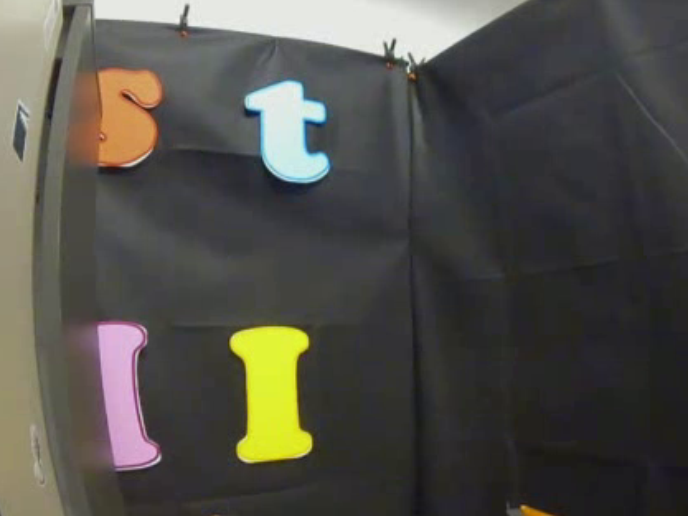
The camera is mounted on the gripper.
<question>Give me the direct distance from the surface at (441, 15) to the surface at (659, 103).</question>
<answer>about 884mm</answer>
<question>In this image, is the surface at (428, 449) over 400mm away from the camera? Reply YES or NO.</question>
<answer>YES</answer>
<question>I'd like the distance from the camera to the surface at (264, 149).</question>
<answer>about 960mm</answer>
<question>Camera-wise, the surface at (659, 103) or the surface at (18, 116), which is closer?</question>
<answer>the surface at (18, 116)</answer>
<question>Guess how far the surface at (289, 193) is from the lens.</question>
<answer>about 964mm</answer>
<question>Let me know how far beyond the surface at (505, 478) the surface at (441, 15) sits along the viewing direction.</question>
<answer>about 536mm</answer>
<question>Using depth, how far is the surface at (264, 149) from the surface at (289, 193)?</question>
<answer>about 107mm</answer>
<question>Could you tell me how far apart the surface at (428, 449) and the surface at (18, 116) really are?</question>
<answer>about 903mm</answer>
